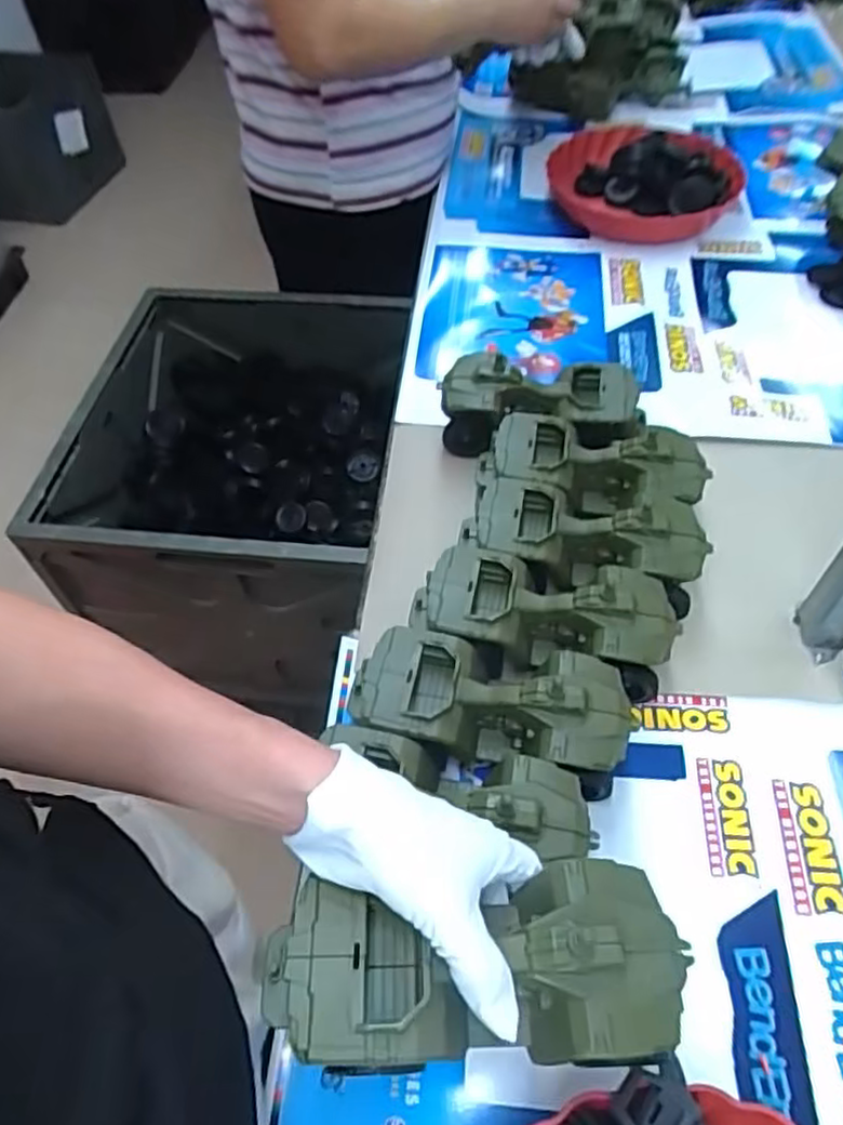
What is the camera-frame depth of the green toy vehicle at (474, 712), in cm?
50.9
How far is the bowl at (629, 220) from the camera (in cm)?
96.9
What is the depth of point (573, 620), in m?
0.511
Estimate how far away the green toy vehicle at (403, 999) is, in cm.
33.7
